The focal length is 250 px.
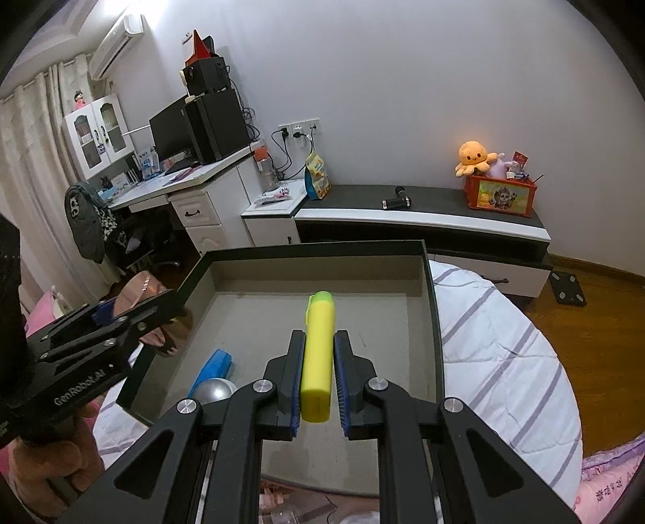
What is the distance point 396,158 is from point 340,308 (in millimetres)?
1098

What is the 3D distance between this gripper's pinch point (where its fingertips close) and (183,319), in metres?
0.095

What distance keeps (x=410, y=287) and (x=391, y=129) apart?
1.057 meters

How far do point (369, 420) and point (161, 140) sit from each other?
1916 mm

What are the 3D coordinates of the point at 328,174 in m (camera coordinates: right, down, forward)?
(0.061, -0.562, 1.293)

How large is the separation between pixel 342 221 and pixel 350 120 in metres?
0.535

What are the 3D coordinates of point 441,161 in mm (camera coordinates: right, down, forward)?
(604, -560, 1008)

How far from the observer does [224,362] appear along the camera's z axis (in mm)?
229

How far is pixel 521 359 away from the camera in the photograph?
0.168m

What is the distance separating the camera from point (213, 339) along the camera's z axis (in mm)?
271

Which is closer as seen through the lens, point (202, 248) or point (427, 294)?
point (427, 294)

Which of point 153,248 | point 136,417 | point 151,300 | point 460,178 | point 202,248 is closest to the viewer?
point 151,300

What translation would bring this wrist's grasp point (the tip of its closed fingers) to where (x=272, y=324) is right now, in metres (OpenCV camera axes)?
(-0.051, 0.017, 0.143)

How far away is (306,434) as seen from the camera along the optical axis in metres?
0.176

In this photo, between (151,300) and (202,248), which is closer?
(151,300)

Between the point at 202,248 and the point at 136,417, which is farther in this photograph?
the point at 202,248

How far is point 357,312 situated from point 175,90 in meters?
1.898

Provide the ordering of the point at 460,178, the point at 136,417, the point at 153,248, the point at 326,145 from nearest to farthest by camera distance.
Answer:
the point at 136,417
the point at 460,178
the point at 326,145
the point at 153,248

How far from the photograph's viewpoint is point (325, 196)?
1216 mm

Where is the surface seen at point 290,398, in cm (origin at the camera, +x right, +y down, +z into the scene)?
(-0.8, 3.8, 7.1)

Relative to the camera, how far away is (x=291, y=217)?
1.118 meters

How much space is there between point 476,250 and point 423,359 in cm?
89.9

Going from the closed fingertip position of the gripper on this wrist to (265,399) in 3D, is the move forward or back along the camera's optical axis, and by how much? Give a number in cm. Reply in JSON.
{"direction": "back", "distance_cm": 6.0}

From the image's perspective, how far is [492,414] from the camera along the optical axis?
0.475 ft

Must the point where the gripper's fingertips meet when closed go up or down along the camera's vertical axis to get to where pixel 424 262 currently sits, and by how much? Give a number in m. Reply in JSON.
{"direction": "up", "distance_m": 0.051}

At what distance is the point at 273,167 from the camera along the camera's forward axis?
4.440 ft

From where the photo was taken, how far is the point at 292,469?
0.154 m
